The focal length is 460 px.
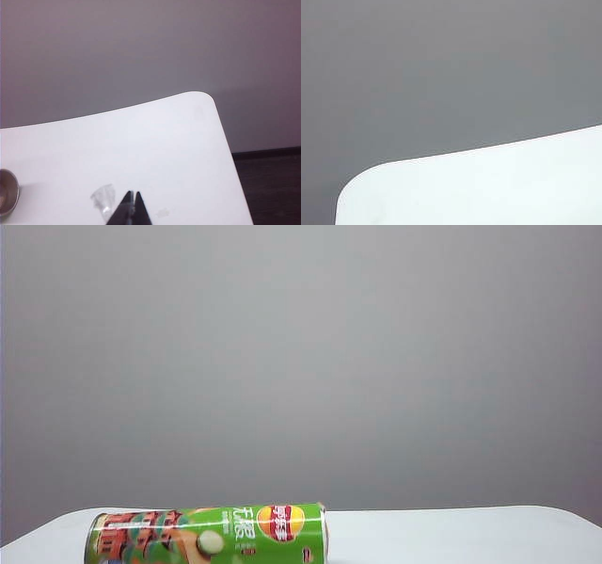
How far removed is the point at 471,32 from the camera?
30.68 inches

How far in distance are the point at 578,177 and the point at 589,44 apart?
1.504ft

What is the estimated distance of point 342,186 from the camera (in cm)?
91.9

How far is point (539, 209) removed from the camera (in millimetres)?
387

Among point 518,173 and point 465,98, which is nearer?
point 518,173

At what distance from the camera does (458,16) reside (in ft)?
2.499

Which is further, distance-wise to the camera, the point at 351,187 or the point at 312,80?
the point at 312,80

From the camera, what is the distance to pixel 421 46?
2.570 feet

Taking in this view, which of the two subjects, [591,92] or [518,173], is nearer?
[518,173]

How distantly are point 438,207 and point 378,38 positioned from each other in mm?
416

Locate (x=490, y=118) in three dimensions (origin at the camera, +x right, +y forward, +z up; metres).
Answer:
(0.075, 0.873, -0.010)

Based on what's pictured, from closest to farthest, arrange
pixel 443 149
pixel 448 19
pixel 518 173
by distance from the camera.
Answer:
pixel 518 173, pixel 448 19, pixel 443 149

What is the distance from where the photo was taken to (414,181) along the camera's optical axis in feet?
1.516

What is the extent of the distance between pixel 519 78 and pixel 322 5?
1.121 ft

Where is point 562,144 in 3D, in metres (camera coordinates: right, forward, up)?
(0.113, 0.460, -0.033)

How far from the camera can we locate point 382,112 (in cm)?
84.3

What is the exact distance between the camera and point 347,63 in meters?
0.785

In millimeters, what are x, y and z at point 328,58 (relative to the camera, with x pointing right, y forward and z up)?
(-194, 777, 84)

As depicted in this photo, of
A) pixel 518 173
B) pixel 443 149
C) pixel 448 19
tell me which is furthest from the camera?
pixel 443 149

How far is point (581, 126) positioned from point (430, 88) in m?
0.318

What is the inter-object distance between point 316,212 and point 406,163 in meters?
0.530

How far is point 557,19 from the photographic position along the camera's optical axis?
0.782 meters

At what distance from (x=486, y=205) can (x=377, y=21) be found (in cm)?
43.6
